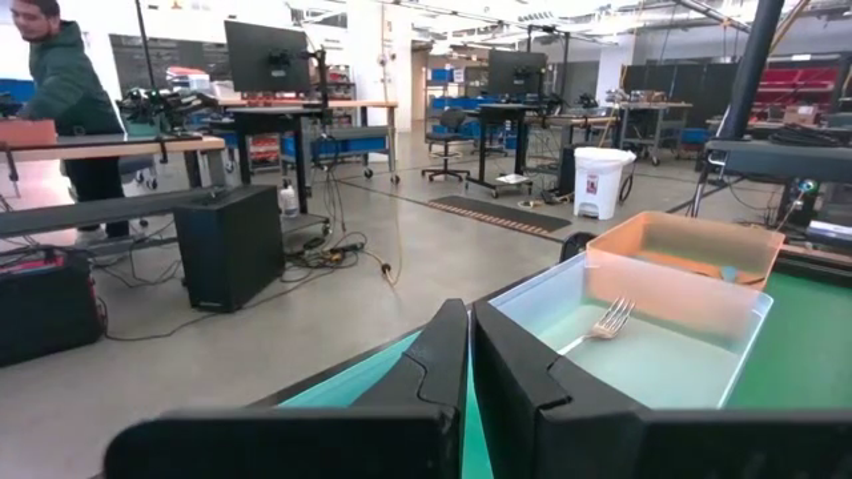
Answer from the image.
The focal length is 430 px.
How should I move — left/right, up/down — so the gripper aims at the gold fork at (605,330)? Adjust 17.3 centimeters to the right and 18.5 centimeters down.
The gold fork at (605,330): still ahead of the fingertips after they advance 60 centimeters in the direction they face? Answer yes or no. No
